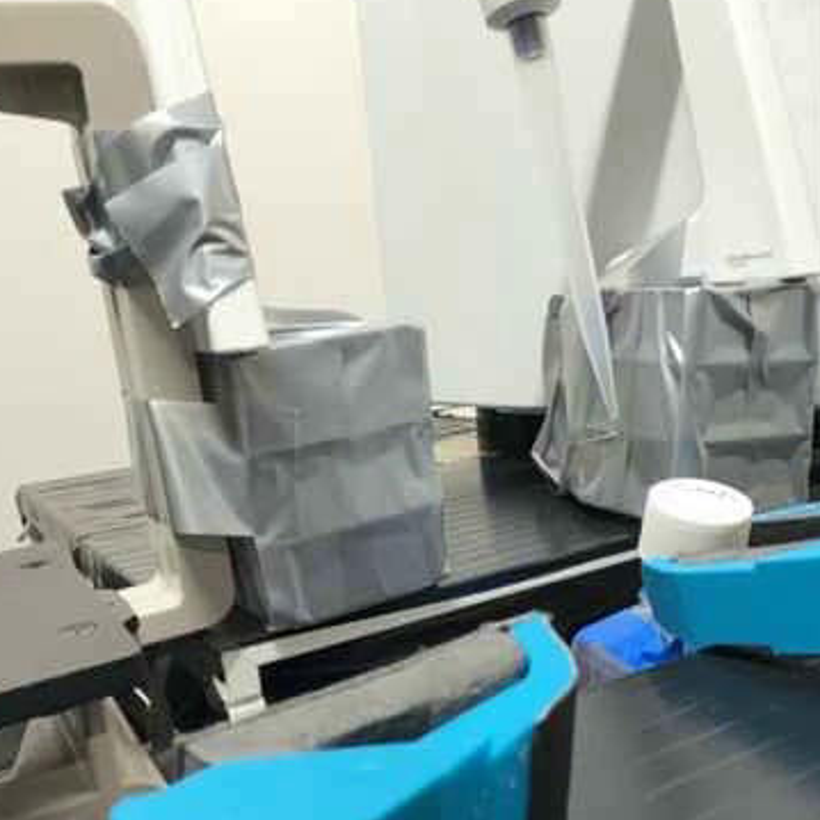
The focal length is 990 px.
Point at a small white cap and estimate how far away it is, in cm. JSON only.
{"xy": [693, 515], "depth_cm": 34.2}
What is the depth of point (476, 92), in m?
0.633
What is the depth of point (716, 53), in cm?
47.2
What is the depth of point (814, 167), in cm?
48.3
